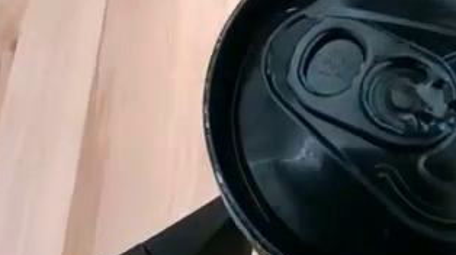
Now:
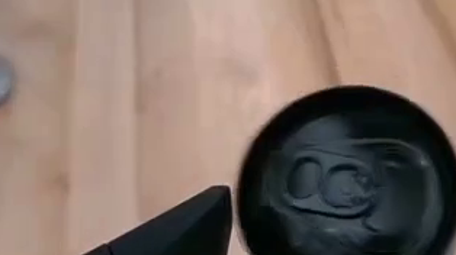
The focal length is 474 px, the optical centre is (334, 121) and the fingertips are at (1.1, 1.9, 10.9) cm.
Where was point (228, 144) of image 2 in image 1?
[209, 37]
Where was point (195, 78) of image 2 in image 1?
out of view
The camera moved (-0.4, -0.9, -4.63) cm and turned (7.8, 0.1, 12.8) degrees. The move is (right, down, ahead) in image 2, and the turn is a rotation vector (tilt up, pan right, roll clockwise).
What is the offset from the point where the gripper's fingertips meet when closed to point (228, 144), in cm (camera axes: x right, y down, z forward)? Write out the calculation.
In image 1: (209, 37)
Lens distortion: small
Without the rotation = (209, 37) rotated by (-7.8, -0.1, -12.8) degrees = (201, 131)
Shift in x = 201 - 228 = -27 px
Pixels from centre = 201 - 334 = -133 px
Depth = (focal length · move right - pixels from centre · move ahead) / shift = (474 · (-0.4) - (-133) · (-4.63)) / (-27) = (-189.6 - 615.79) / (-27) = -805.39 / (-27) = 29.8 cm
Right of the camera = (x - centre x) · depth / focal length = (228 - 334) · 29.8 / 474 = -6.7 cm
Down from the camera = (y - centre y) · depth / focal length = (144 - 121) · 29.8 / 474 = 1.4 cm
Offset = (right, down, depth) - fingertips = (-6.7, 1.4, 29.8) - (1.1, 1.9, 10.9) = (-7.8, -0.5, 18.9) cm
Between the fingers? no
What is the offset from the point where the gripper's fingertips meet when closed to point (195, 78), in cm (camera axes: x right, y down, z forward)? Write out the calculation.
In image 1: out of view, so can't triangulate
Estimated depth ≈ 32.2 cm
Right of the camera = (x - centre x) · depth / focal length = (195 - 334) · 32.2 / 474 = -9.4 cm
Down from the camera = (y - centre y) · depth / focal length = (78 - 121) · 32.2 / 474 = -2.9 cm
Offset = (right, down, depth) - fingertips = (-9.4, -2.9, 32.2) - (1.1, 1.9, 10.9) = (-10.5, -4.8, 21.3) cm
Between the fingers? no
